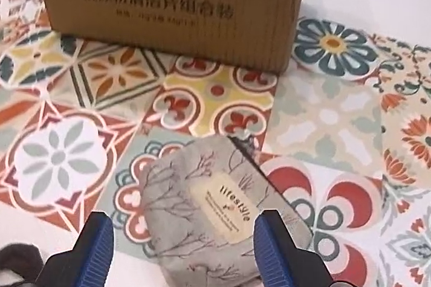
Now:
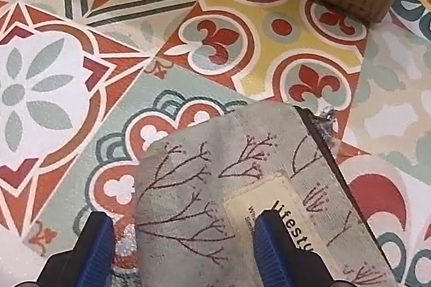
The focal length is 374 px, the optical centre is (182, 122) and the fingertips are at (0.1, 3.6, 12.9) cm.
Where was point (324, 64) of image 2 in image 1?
[247, 108]
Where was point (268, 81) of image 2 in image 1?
[211, 126]
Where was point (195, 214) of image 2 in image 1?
[172, 196]
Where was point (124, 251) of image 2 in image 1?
[140, 230]
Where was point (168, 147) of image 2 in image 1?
[153, 167]
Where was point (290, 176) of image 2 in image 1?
[228, 172]
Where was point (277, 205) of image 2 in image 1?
[223, 188]
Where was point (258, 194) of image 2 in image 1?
[211, 184]
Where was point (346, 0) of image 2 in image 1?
[258, 63]
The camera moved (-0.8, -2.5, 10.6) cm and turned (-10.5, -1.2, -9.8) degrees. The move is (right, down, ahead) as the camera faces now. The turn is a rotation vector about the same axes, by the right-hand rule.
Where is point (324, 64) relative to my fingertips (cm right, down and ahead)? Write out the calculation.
In image 1: (247, 108)
Lens distortion: too large to triangulate
Depth ≈ 17.2 cm
Right of the camera ≈ 6.9 cm
Down from the camera ≈ -2.8 cm
From the fingertips = (right, down, depth) - fingertips = (6.9, -2.8, 17.2) - (0.1, 3.6, 12.9) = (6.8, -6.4, 4.3) cm
Would the fingertips close on that exact spot? no
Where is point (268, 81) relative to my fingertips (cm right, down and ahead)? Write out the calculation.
In image 1: (211, 126)
Lens distortion: small
With the camera's turn undone = (211, 126) rotated by (10.5, 1.2, 9.8) degrees = (224, 63)
Parallax in x = 224 - 268 = -44 px
Pixels from centre = 224 - 182 = 42 px
Depth = (focal length · move right - pixels from centre · move ahead) / parallax = (374 · (-0.8) - 42 · 10.6) / (-44) = (-299.2 - 445.2) / (-44) = -744.4 / (-44) = 16.9 cm
Right of the camera = (x - centre x) · depth / focal length = (268 - 182) · 16.9 / 374 = 3.9 cm
Down from the camera = (y - centre y) · depth / focal length = (81 - 122) · 16.9 / 374 = -1.9 cm
From the fingertips = (right, down, depth) - fingertips = (3.9, -1.9, 16.9) - (0.1, 3.6, 12.9) = (3.8, -5.5, 4.0) cm
Would the fingertips close on that exact spot? no
